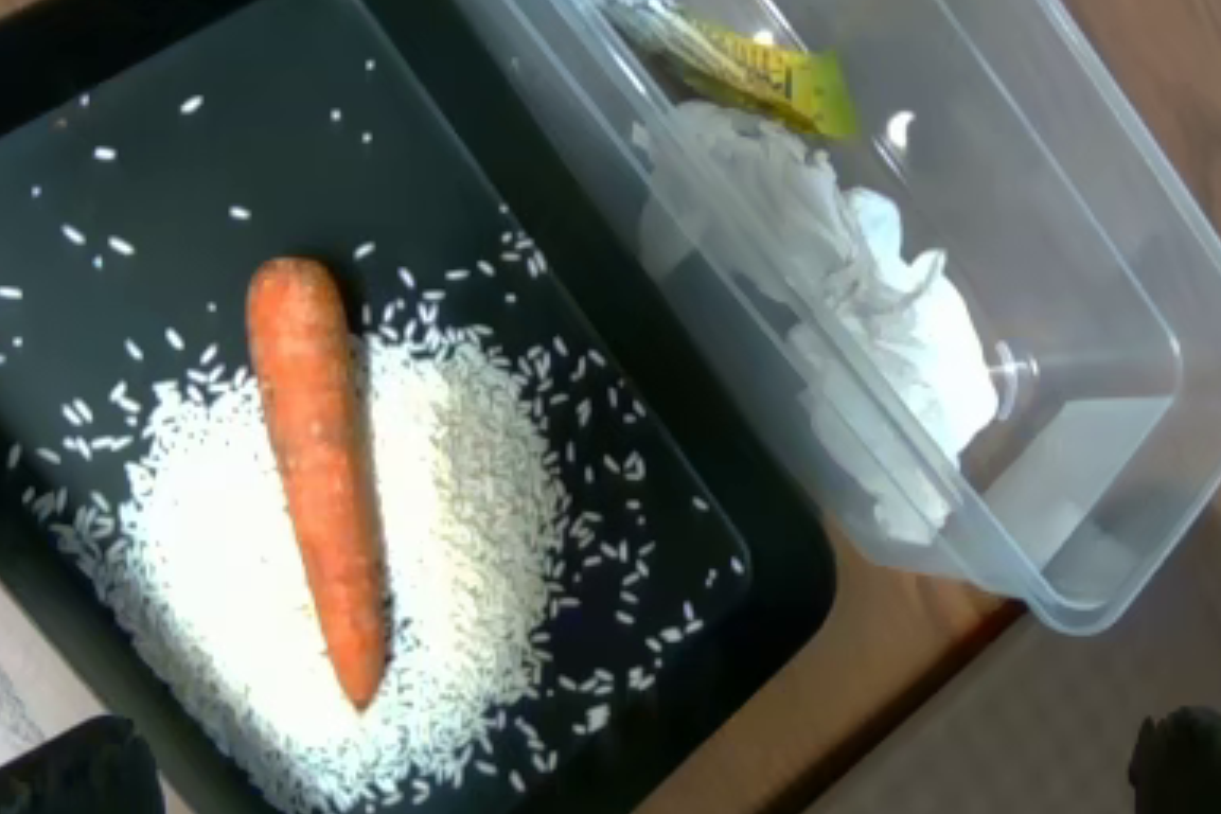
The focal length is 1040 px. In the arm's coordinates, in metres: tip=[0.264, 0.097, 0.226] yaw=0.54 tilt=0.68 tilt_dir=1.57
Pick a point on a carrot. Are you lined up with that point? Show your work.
Carrot: at (297, 325)
Spot straight below the gripper: (339, 594)
Gap right in the image ≈ -0.016 m
Gap up in the image ≈ 0.075 m
Image right, in the arm's axes = (cos(yaw), sin(yaw)) = (cos(0.54), sin(0.54)) = (0.858, 0.514)
Image up, in the arm's axes = (-sin(yaw), cos(yaw)) = (-0.514, 0.858)
Move = gap right · image right + gap up · image up = -0.016 · (0.858, 0.514) + 0.075 · (-0.514, 0.858) = (-0.052, 0.056) m
New position = tip + move = (0.264, 0.097) + (-0.052, 0.056) = (0.212, 0.153) m
Length of the move = √((-0.052)² + 0.056²) = 0.076 m
Lined up (within 0.02 m)? 0.076 ≥ 0.02, so no
